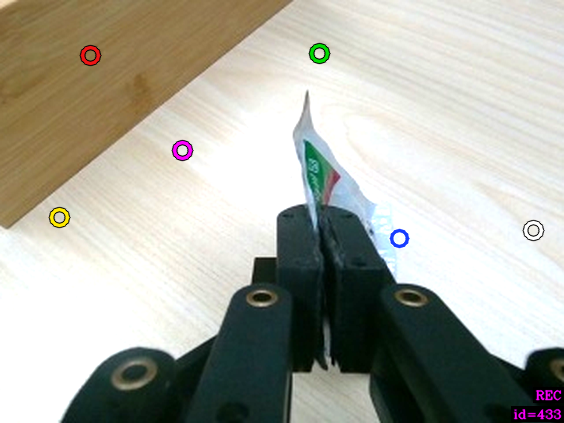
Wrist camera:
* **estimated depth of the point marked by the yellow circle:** 16.7 cm.
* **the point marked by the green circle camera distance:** 21.9 cm.
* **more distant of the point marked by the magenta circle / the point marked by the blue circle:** The point marked by the magenta circle.
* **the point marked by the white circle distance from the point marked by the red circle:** 19.6 cm.
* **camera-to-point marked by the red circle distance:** 15.3 cm.
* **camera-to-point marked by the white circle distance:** 16.1 cm.
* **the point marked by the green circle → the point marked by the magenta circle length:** 9.9 cm.
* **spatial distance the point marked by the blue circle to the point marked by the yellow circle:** 14.7 cm.
